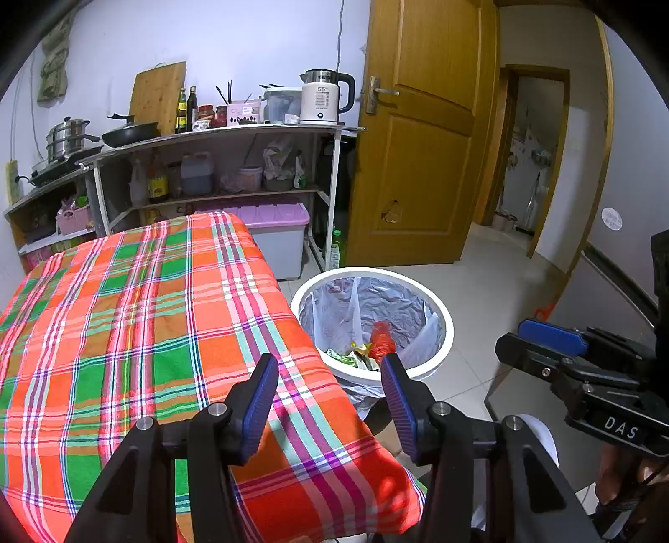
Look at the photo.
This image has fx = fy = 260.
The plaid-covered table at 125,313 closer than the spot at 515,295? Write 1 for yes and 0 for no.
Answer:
1
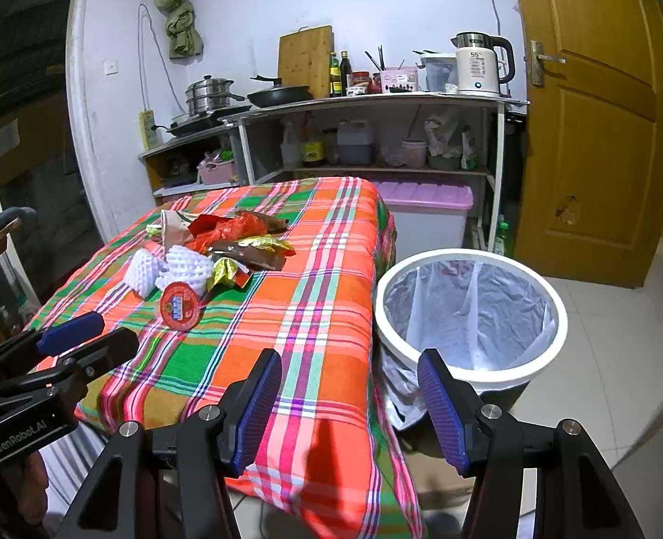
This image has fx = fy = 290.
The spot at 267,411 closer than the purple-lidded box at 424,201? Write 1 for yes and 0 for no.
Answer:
1
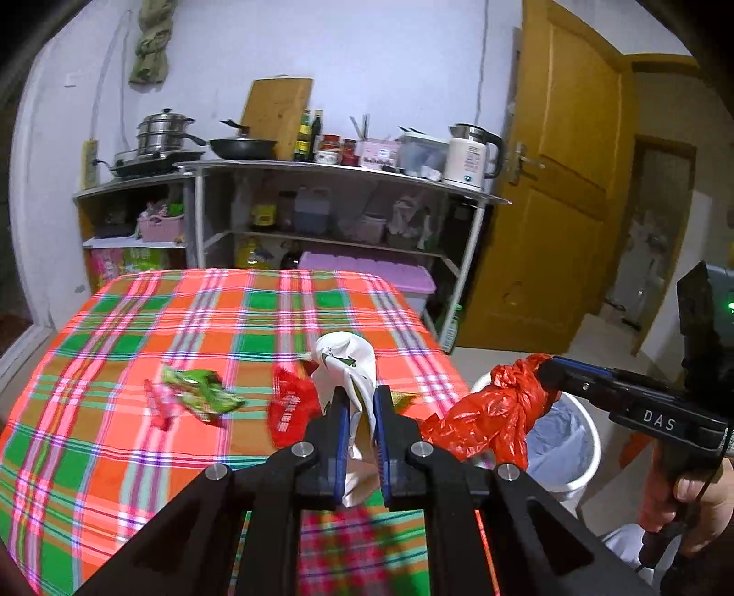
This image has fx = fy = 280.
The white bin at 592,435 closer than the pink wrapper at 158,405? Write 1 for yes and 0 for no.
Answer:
0
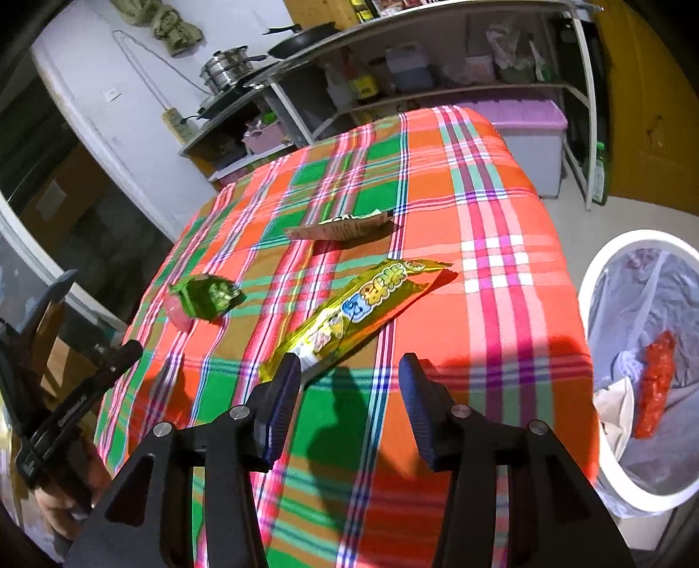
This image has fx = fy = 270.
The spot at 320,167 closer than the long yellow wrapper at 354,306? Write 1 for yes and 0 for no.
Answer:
0
